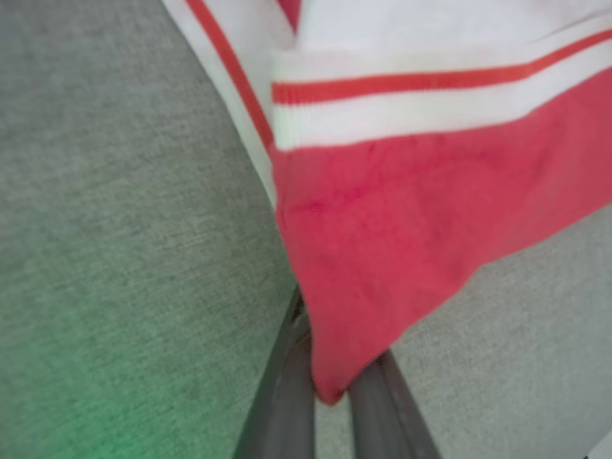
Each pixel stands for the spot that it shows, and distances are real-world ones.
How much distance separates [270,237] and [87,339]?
0.163 feet

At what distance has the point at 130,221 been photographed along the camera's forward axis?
0.08m

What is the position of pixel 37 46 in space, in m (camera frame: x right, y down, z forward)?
(-0.061, -0.042, 0.073)

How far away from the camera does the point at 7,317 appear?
7.6 centimetres

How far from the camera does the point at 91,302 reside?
79mm

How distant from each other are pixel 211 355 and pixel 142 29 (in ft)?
0.27

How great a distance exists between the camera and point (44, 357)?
0.08m

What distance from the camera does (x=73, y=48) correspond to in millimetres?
74

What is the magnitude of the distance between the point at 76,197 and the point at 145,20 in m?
0.04

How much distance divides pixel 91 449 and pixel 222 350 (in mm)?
39

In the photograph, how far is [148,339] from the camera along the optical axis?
0.08 meters

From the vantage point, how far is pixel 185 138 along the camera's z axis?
80 mm

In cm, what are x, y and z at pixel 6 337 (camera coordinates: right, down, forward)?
(-6.9, 2.5, 7.6)

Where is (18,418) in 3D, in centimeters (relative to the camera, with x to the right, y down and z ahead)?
(-6.8, 4.5, 7.8)

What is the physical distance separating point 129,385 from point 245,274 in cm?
3.9

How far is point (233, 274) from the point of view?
8.6 cm

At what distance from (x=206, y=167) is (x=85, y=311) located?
44 millimetres

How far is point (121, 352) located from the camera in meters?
0.08
